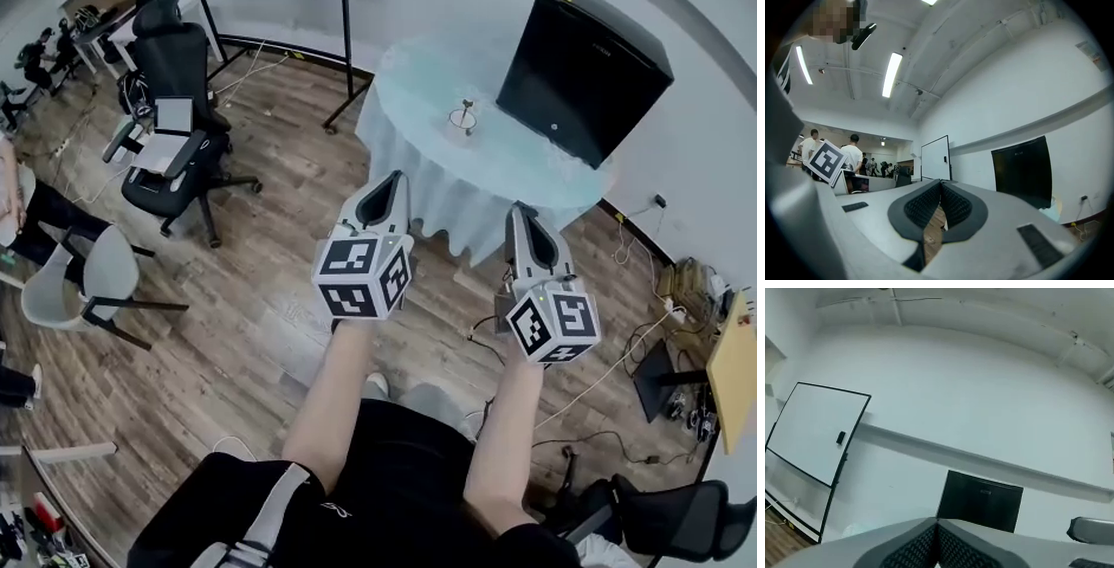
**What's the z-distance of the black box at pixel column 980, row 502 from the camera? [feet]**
2.2 ft

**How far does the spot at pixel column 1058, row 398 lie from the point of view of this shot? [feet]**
4.8 ft

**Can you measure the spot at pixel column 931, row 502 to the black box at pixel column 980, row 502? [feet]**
2.4 ft

